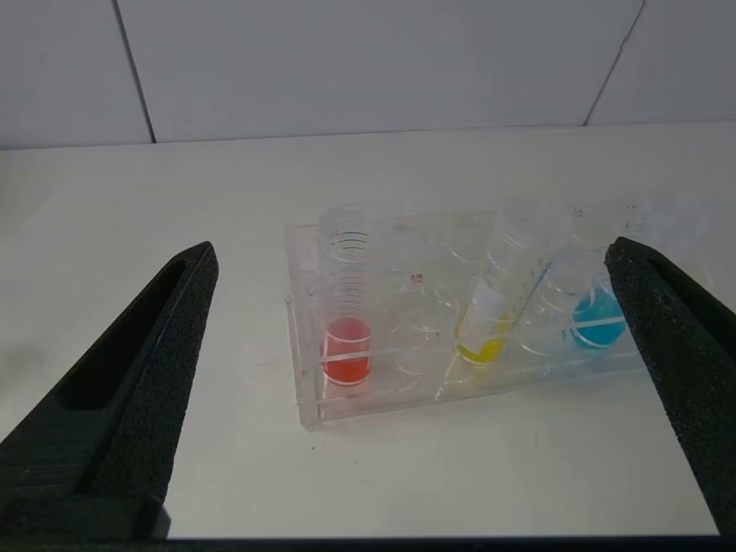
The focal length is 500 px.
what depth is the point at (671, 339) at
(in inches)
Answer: 3.7
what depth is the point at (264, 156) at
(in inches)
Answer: 16.2
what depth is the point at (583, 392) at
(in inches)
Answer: 11.9
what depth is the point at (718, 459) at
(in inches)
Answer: 3.1
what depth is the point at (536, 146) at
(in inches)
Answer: 17.8
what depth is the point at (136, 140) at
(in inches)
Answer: 15.8
